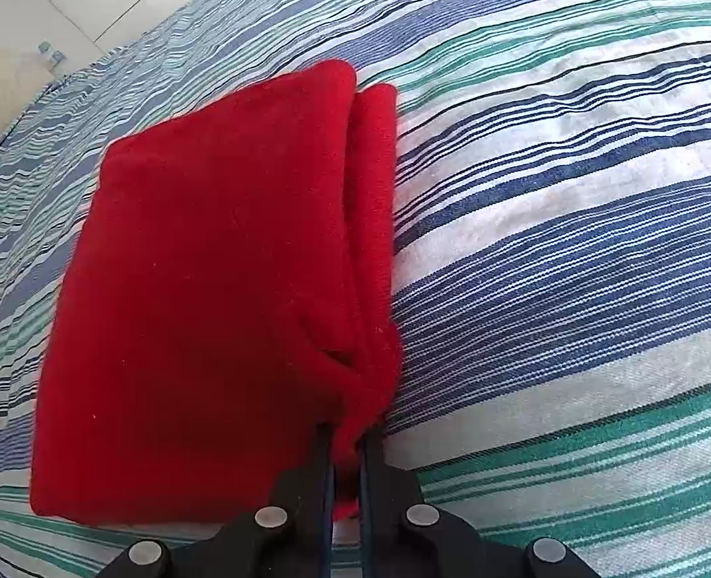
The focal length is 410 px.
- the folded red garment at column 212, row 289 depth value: 12.6 cm
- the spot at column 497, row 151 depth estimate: 13.6 cm
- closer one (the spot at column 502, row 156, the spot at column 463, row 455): The spot at column 463, row 455
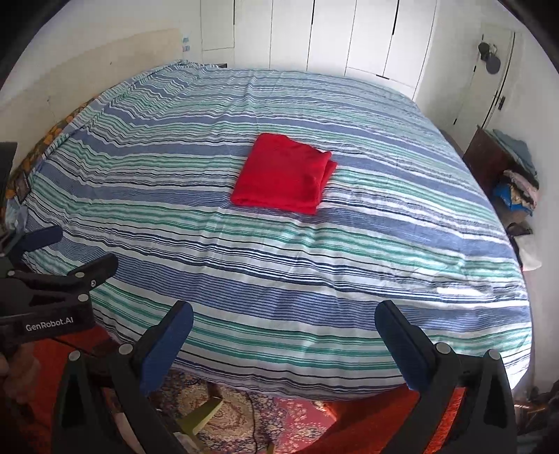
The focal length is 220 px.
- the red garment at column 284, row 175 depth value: 43.6 cm
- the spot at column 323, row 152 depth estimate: 49.6 cm
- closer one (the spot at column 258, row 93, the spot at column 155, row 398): The spot at column 155, row 398
